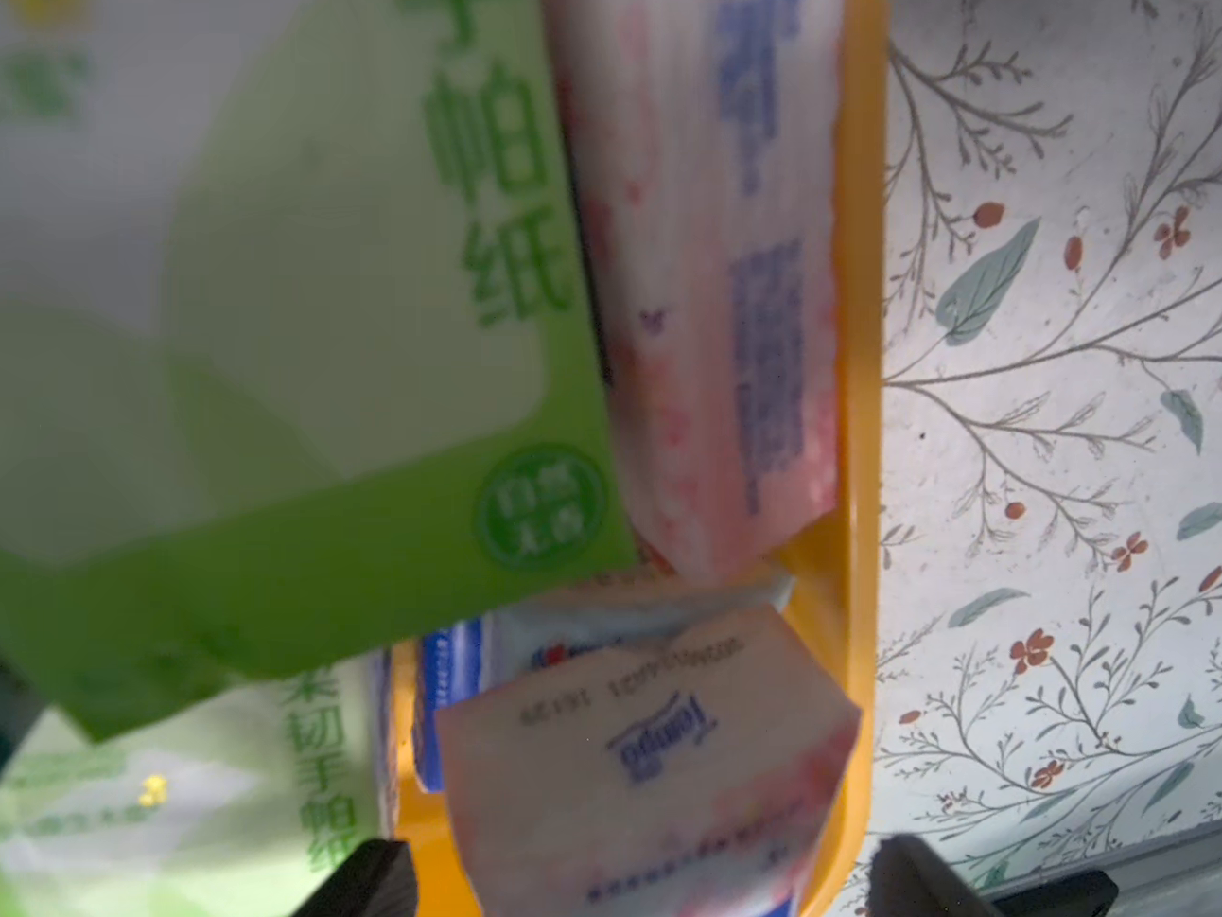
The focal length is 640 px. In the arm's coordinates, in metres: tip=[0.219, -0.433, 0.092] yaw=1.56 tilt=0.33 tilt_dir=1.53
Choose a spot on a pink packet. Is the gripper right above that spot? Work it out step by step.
Pink packet: at (647, 776)
Spot straight below the gripper: (631, 870)
Offset right in the picture ≈ 0.000 m
Offset up in the picture ≈ 0.027 m
Picture right, in the arm's axes = (cos(yaw), sin(yaw)) = (cos(1.56), sin(1.56)) = (0.011, 1.000)
Picture up, in the arm's axes = (-sin(yaw), cos(yaw)) = (-1.000, 0.011)
Move = offset right × picture right + offset up × picture up = 0.000 × (0.011, 1.000) + 0.027 × (-1.000, 0.011) = (-0.027, 0.000) m
New position = tip + move = (0.219, -0.433) + (-0.027, 0.000) = (0.192, -0.433) m
Length of the move = √((-0.027)² + 0.000²) = 0.027 m
Lined up (within 0.02 m)? 0.027 ≥ 0.02, so no
